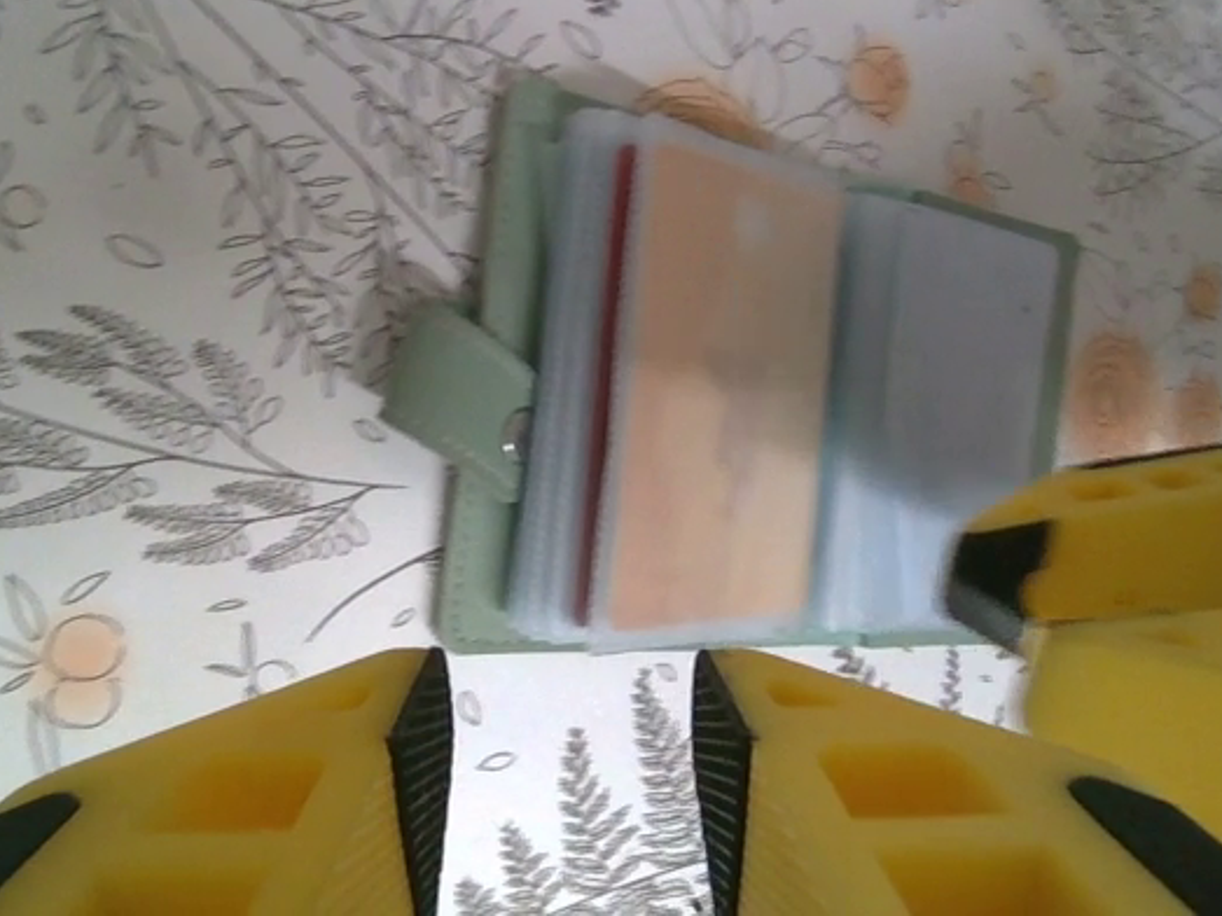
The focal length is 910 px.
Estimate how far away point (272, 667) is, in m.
0.151
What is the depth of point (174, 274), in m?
0.144
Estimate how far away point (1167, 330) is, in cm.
26.0
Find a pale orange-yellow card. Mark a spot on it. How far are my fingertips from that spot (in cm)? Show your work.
Where the fingertips would meet: at (572, 689), depth ~ 9.4 cm
Pale orange-yellow card: at (730, 267), depth ~ 17.0 cm
Ahead = object depth - fingertip depth = 17.0 - 9.4 = 7.6 cm
Right of the fingertips ~ 3.1 cm
Down from the fingertips ~ -5.1 cm
Distance = sqrt(ahead**2 + right**2 + down**2) = sqrt(7.6**2 + 3.1**2 + (-5.1)**2) = 9.7 cm
